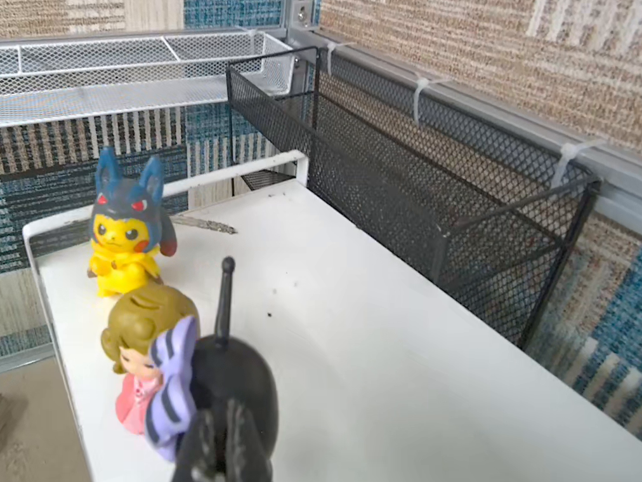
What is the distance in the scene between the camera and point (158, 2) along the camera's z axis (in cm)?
46.9

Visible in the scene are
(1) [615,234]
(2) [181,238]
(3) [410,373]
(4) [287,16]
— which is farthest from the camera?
(4) [287,16]

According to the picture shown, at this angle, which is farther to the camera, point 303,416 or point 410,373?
point 410,373

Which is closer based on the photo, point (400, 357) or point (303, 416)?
point (303, 416)

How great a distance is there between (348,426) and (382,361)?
0.039 metres

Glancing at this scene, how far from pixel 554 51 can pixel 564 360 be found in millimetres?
235

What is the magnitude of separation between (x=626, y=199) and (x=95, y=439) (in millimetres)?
316

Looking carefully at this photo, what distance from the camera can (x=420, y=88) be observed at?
0.397 meters

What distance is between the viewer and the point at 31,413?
49.5 cm

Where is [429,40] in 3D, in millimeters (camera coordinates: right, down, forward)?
(98, -180, 430)

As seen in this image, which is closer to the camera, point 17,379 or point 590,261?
point 590,261

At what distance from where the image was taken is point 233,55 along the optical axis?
52.1 cm

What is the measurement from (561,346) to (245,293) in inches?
11.88

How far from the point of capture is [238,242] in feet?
0.895

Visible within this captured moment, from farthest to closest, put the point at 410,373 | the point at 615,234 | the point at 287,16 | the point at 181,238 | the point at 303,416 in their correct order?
1. the point at 287,16
2. the point at 615,234
3. the point at 181,238
4. the point at 410,373
5. the point at 303,416

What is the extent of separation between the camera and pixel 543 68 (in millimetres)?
359

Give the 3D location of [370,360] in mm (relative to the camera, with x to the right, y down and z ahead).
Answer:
(20, 52, 220)

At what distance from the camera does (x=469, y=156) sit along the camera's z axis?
1.252ft

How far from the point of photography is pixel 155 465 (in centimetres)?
16.2

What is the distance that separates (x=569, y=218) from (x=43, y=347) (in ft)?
2.276

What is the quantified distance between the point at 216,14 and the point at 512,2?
0.336 m

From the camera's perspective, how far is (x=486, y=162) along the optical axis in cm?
36.9

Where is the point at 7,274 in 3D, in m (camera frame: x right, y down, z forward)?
(-0.444, 0.049, 0.533)
